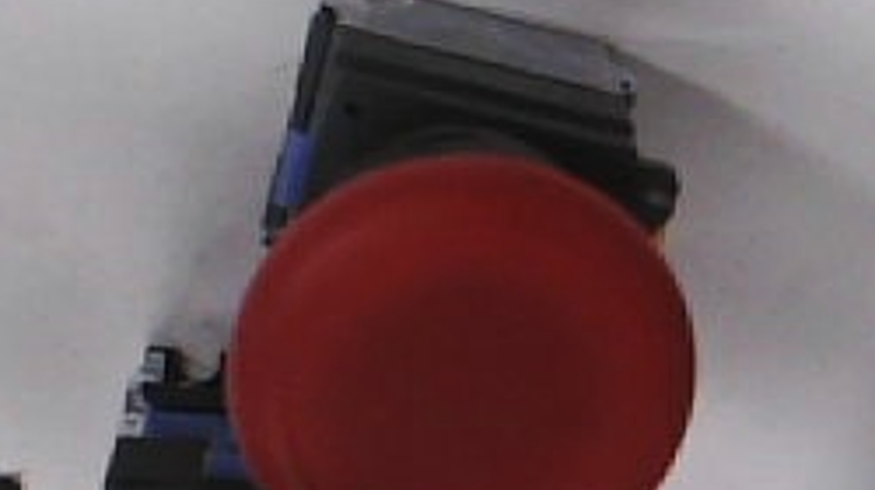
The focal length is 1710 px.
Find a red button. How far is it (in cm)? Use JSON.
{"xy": [467, 348], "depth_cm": 13.8}
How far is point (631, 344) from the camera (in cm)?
13.9
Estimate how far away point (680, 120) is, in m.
0.212
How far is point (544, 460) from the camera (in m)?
0.141
